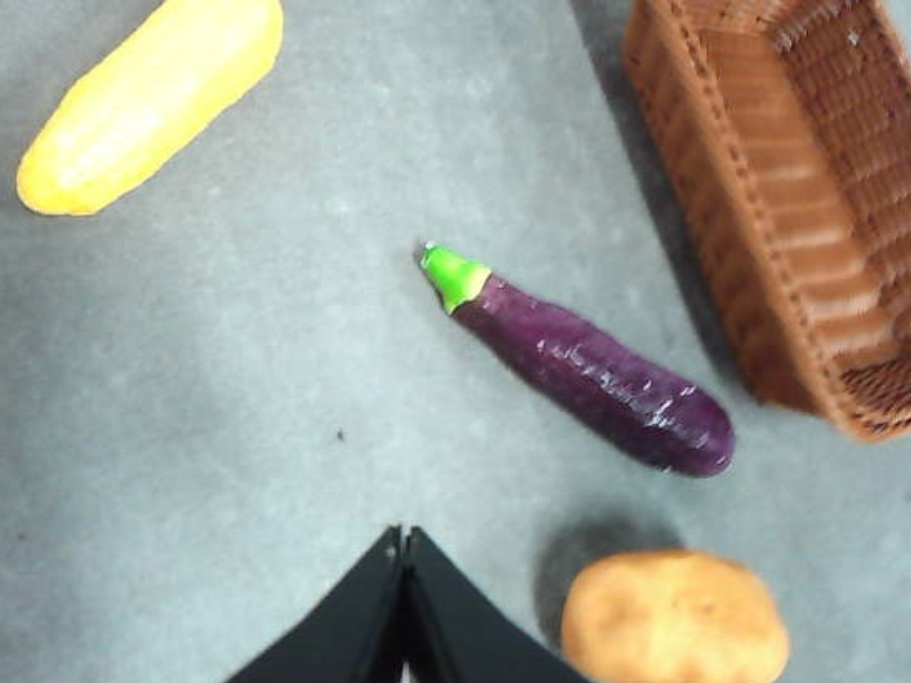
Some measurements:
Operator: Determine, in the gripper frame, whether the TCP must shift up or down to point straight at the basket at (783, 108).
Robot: Shift up.
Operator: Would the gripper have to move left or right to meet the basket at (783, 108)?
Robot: Right, I think.
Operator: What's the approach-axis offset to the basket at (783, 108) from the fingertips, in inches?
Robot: About 14.8 inches.
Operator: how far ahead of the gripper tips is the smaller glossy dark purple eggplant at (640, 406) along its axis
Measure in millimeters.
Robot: 190 millimeters along the approach axis.
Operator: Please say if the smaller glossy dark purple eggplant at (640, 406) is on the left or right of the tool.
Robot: Should be right.
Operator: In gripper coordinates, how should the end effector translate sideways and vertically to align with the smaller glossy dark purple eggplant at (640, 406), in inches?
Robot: Go 4.0 inches right and 1.8 inches down.
